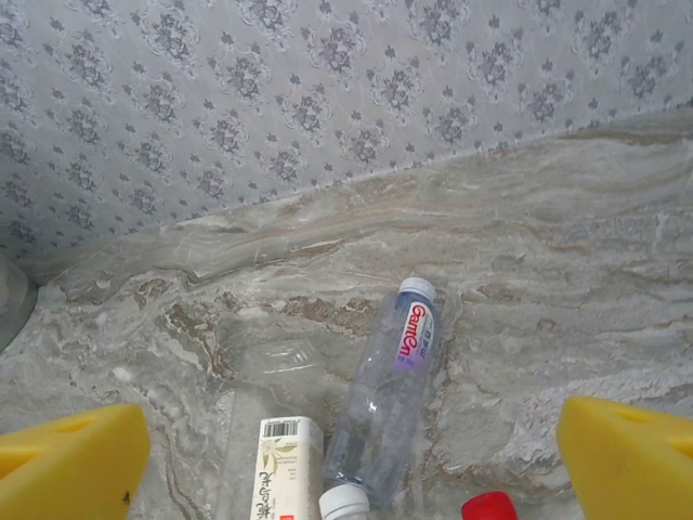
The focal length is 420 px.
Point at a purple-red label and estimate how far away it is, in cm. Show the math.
Position in the image: (419, 327)
Edge pixels: (402, 334), (430, 342)
Span in the image = √((430 − 402)² + (342 − 334)²) = 29 px
Real span ≈ 2.4 cm
Depth = focal length × real span ÷ span in the image = 420 × 2.4 ÷ 29 = 34.8 cm
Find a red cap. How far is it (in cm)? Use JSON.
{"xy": [494, 503], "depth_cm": 25.0}
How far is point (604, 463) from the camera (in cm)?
7.8
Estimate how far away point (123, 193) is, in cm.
62.8
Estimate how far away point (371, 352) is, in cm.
33.3
